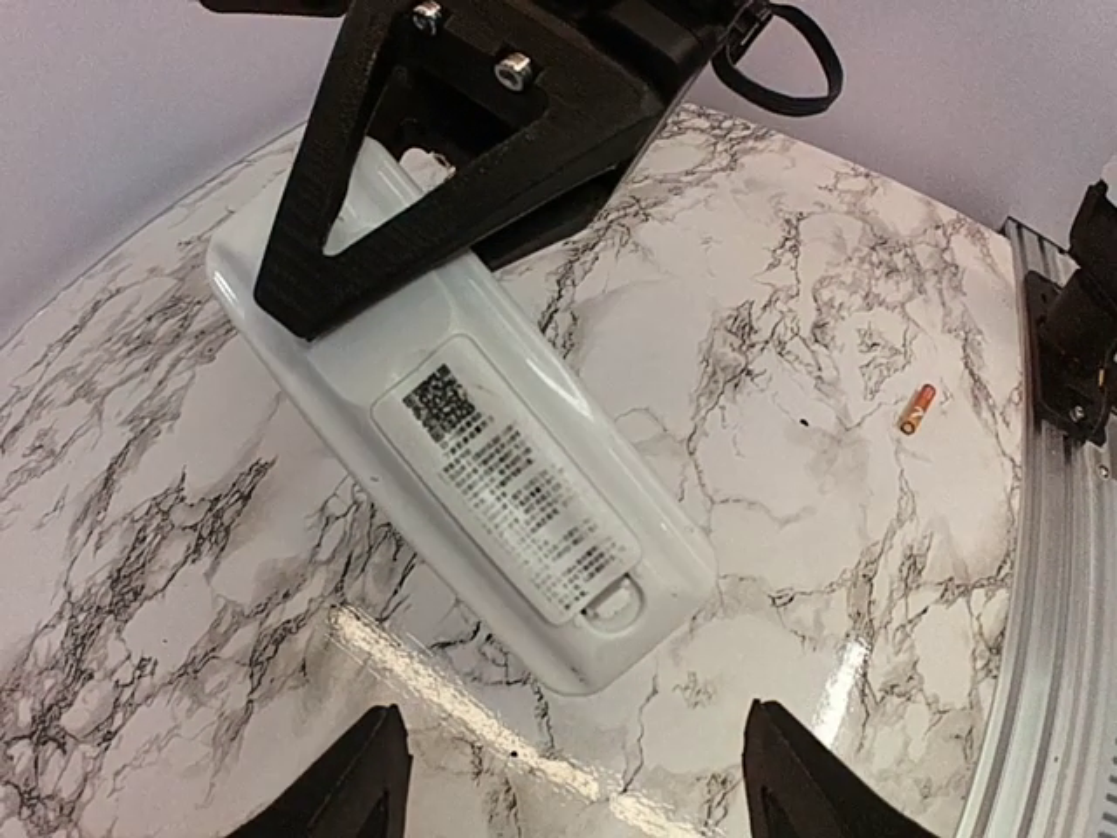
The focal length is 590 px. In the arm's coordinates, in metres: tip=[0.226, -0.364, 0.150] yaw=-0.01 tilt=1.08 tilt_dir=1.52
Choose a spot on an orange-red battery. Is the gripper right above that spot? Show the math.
Orange-red battery: at (910, 423)
Where the gripper would land: (557, 784)
Gap right in the picture: about 0.208 m
Gap up in the picture: about 0.176 m
Picture right, in the arm's axes = (cos(yaw), sin(yaw)) = (cos(-0.01), sin(-0.01)) = (1.000, -0.010)
Picture up, in the arm's axes = (-sin(yaw), cos(yaw)) = (0.010, 1.000)
Move = gap right * picture right + gap up * picture up = 0.208 * (1.000, -0.010) + 0.176 * (0.010, 1.000) = (0.210, 0.174) m
Goal = tip + move = (0.226, -0.364) + (0.210, 0.174) = (0.436, -0.190) m
Distance to move = sqrt(0.210^2 + 0.174^2) = 0.273 m
Lined up (within 0.02 m)? 0.273 >= 0.02, so no
